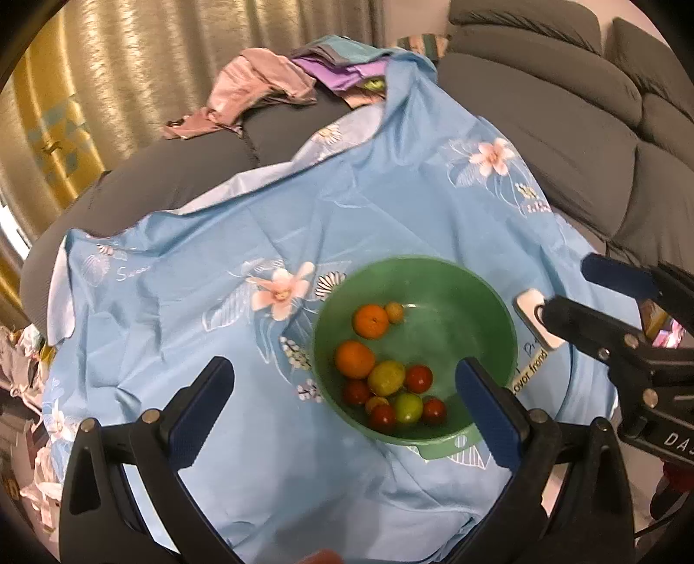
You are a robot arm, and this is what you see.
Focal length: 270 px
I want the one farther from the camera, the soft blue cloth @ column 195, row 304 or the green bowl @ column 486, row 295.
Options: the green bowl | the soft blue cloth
the soft blue cloth
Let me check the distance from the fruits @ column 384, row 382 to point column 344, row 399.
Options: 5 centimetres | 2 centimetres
5 centimetres
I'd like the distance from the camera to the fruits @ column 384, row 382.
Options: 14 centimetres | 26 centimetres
26 centimetres
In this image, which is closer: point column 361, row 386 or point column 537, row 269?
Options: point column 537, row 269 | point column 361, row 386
point column 361, row 386
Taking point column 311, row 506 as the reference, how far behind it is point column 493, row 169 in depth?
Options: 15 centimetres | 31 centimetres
31 centimetres
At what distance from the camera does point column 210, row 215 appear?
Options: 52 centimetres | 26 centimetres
52 centimetres
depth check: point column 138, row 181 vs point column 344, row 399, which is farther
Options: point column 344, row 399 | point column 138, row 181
point column 138, row 181
